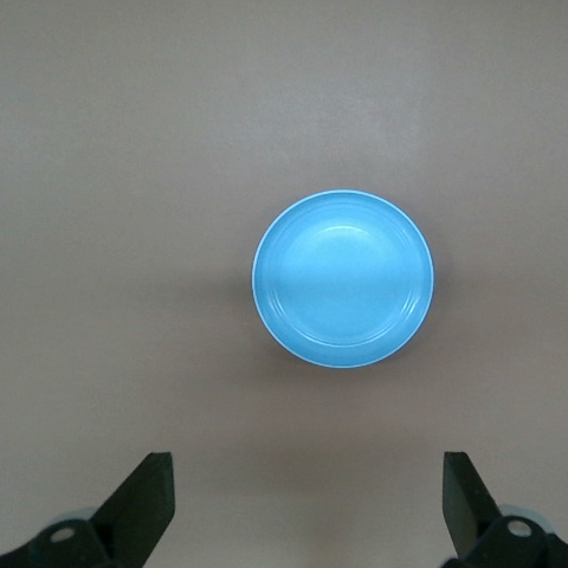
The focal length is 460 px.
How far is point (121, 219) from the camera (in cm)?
50.6
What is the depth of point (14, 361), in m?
0.54
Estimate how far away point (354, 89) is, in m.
0.48
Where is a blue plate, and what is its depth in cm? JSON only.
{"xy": [343, 278], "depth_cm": 52.0}
